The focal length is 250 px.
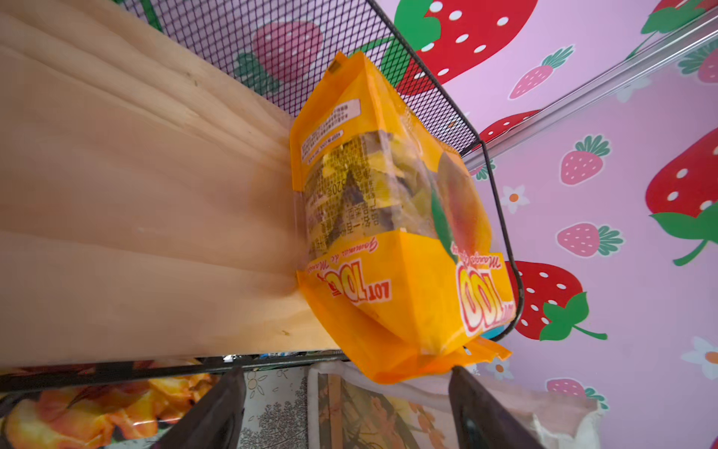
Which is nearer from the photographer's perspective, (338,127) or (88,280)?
(88,280)

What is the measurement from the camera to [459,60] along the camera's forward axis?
33.4 centimetres

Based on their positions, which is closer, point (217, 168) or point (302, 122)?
point (217, 168)

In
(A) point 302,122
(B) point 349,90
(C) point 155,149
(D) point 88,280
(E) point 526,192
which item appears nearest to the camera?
(D) point 88,280

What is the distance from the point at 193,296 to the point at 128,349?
0.025 metres

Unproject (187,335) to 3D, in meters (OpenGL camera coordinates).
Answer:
(-0.063, -0.037, -0.098)

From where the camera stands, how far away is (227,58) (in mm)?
233

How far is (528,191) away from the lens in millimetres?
581

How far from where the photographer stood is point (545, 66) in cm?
40.3

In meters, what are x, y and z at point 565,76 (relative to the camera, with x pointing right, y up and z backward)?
(0.384, 0.263, -0.444)

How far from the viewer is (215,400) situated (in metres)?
0.075

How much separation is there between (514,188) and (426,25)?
1.529ft

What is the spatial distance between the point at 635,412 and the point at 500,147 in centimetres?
55.8

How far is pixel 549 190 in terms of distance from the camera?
21.77 inches

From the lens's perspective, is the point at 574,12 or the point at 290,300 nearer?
the point at 290,300

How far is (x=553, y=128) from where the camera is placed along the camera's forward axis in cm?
54.5

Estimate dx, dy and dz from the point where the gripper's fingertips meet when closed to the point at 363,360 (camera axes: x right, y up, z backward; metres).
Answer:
(0.007, 0.003, -0.010)

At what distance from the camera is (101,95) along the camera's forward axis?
0.342ft

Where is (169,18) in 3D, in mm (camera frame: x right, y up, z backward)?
(-137, 156, -192)

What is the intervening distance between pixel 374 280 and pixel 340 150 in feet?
0.214

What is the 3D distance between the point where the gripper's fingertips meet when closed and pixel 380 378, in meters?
0.014

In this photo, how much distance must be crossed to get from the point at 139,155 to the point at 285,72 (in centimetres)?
20.6

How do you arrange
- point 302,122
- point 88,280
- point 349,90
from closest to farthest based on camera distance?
1. point 88,280
2. point 349,90
3. point 302,122

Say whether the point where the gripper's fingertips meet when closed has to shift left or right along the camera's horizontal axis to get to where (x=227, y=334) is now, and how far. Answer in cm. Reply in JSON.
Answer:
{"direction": "left", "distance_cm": 5.1}

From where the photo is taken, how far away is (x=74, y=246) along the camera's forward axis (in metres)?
0.085

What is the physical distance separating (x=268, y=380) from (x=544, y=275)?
0.608 m

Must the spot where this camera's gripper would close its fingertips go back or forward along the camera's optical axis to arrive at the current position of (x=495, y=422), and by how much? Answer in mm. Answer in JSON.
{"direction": "back", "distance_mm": 28}
